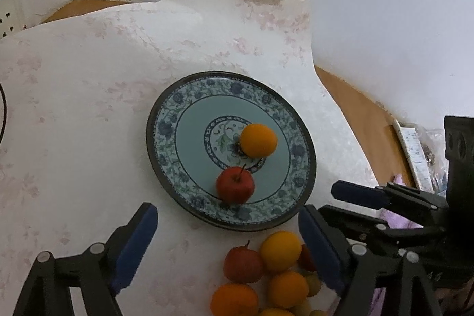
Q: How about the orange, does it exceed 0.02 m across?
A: Yep.
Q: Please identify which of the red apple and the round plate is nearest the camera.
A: The red apple.
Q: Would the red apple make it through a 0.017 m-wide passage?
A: Nope.
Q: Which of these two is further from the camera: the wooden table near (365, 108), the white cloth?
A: The wooden table.
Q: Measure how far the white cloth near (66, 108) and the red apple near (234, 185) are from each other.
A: 0.189 m.
